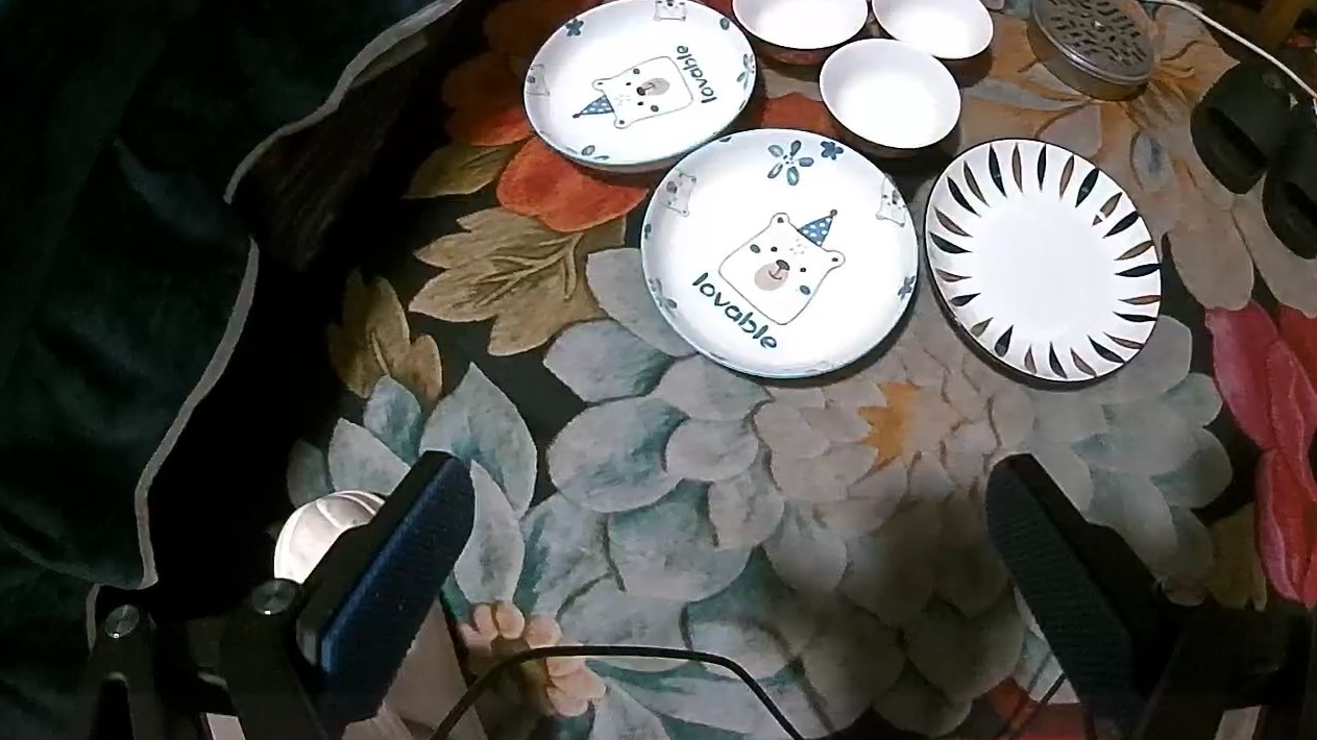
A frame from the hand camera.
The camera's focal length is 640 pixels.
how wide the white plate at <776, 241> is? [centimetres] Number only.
18.7
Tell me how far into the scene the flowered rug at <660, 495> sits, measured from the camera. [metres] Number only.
0.386
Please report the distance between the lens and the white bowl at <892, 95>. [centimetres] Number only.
49.4
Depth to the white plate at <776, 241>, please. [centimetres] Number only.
45.6
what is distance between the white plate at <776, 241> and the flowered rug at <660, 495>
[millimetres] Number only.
193
